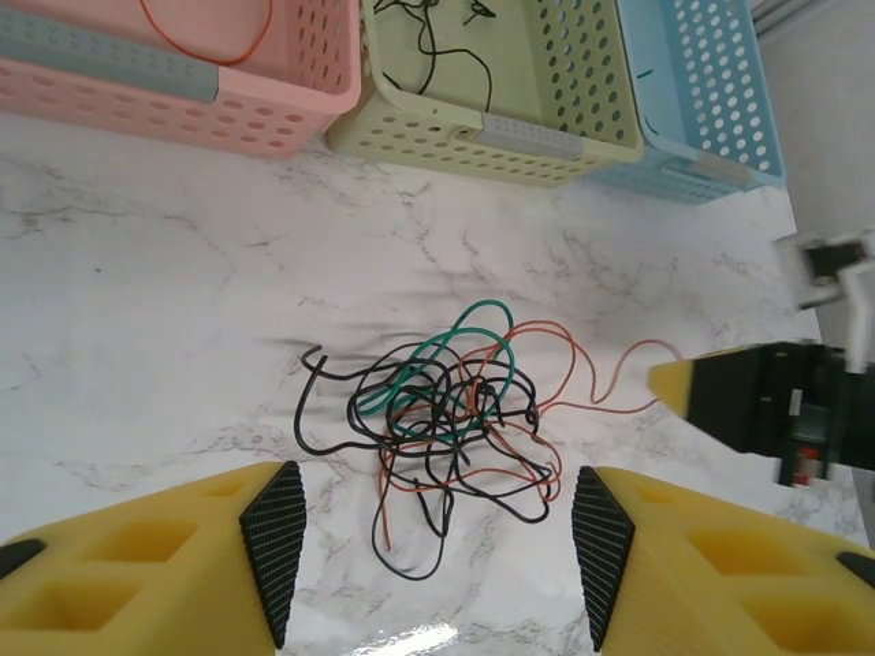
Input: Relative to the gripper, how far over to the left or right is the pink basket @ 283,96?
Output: Looks like 0.071 metres left.
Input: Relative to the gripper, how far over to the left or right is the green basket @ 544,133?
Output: Looks like 0.059 metres right.
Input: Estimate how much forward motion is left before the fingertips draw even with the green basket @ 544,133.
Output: I'd say 0.263 metres.
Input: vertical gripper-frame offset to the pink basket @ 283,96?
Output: Should be 0.047 metres up.
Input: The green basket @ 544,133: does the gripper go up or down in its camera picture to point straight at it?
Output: Camera frame says up.
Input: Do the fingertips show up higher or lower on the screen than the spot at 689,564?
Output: The fingertips are higher in the 2D image.
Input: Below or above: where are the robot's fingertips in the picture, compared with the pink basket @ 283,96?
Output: In the picture, the robot's fingertips are below the pink basket @ 283,96.
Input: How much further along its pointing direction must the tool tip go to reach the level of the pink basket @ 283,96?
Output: Around 0.183 metres to go.
